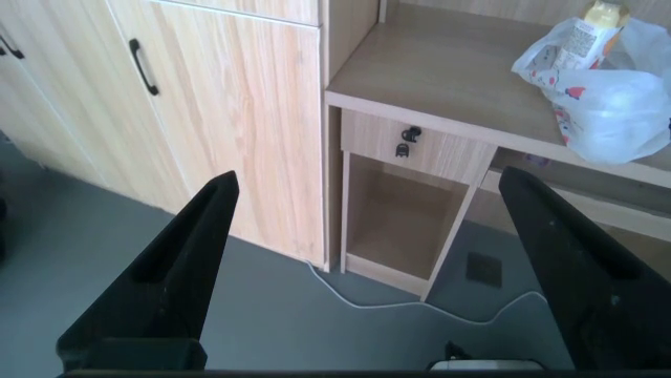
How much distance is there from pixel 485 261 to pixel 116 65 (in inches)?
45.65

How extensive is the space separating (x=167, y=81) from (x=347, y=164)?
41.7cm

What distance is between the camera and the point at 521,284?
109.9 centimetres

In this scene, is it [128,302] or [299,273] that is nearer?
[128,302]

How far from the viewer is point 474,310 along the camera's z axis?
1.05m

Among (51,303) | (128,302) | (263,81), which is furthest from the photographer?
(51,303)

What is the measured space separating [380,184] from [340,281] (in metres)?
0.34

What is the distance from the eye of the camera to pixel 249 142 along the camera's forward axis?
76.6cm

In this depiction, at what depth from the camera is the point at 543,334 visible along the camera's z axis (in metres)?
1.01

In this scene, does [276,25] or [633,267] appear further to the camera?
[276,25]

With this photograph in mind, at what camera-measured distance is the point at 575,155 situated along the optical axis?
536mm

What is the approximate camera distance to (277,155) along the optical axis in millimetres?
767

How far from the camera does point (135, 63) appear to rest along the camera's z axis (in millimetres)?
687

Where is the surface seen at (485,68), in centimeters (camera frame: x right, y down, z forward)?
(28.5, -24.0, 67.5)

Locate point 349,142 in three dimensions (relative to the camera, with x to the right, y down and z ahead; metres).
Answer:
(0.021, -0.099, 0.689)

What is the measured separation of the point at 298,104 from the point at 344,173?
0.20 m

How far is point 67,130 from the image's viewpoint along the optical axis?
0.99 metres
